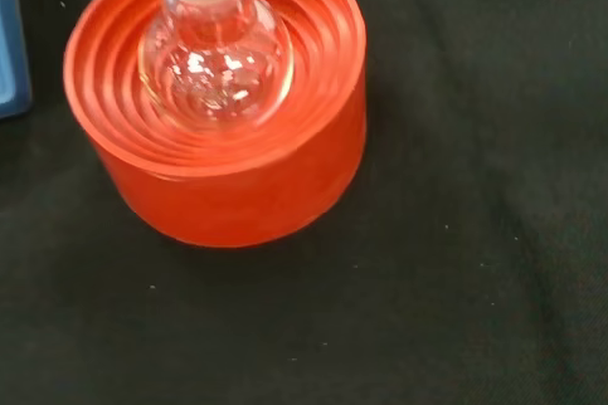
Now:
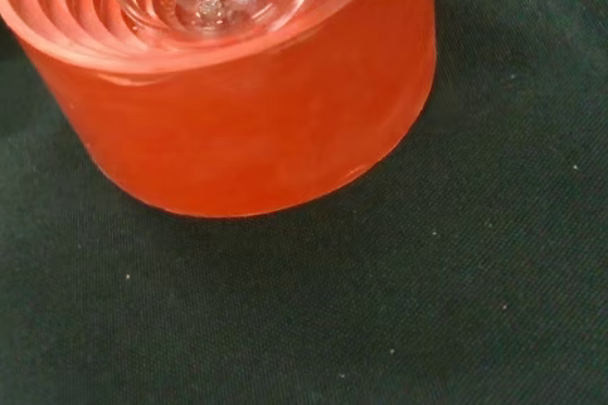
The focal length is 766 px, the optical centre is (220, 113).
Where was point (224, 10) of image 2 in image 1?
[226, 112]
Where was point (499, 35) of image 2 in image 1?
[408, 123]
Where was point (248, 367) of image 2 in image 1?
[235, 352]
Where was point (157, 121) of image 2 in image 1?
[184, 197]
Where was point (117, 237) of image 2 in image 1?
[143, 257]
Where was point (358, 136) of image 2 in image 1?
[311, 202]
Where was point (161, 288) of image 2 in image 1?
[176, 296]
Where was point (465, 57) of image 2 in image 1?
[384, 137]
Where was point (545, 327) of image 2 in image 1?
[419, 332]
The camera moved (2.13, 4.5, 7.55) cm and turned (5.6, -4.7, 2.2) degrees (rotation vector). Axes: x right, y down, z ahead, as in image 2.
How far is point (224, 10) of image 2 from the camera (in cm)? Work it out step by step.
Match in image 1: (226, 112)
Lens distortion: small
With the camera's turn undone = (226, 112) rotated by (-5.6, 4.7, -2.2) degrees = (291, 186)
Shift in y = 186 - 10 = 176 px
Pixels from centre = 186 - 113 = 73 px
Depth = (focal length × move down - pixels from centre × move ahead) / shift = (766 × 4.5 - 73 × 7.55) / 176 = (3447 - 551.15) / 176 = 2895.85 / 176 = 16.5 cm
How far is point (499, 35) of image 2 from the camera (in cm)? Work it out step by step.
Match in image 1: (408, 123)
Lens distortion: small
With the camera's turn undone = (408, 123) rotated by (-5.6, 4.7, -2.2) degrees = (479, 191)
Shift in y = 191 - 35 = 156 px
Pixels from centre = 191 - 113 = 78 px
Depth = (focal length × move down - pixels from centre × move ahead) / shift = (766 × 4.5 - 78 × 7.55) / 156 = (3447 - 588.9) / 156 = 2858.1 / 156 = 18.3 cm
